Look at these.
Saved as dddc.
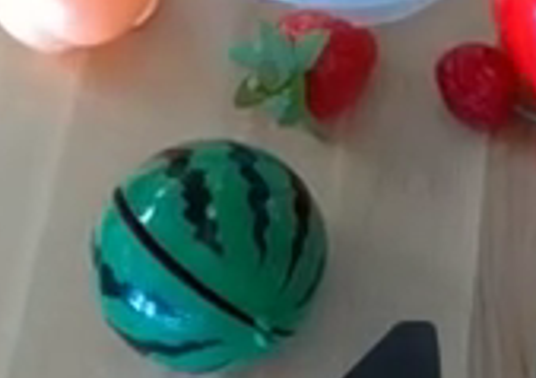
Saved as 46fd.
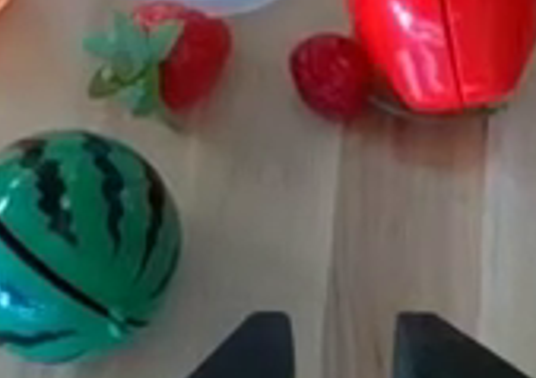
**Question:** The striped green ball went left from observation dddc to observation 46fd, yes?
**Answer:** Yes.

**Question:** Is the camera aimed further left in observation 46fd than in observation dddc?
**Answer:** No.

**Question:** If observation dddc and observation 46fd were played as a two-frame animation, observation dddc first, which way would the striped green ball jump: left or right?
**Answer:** Left.

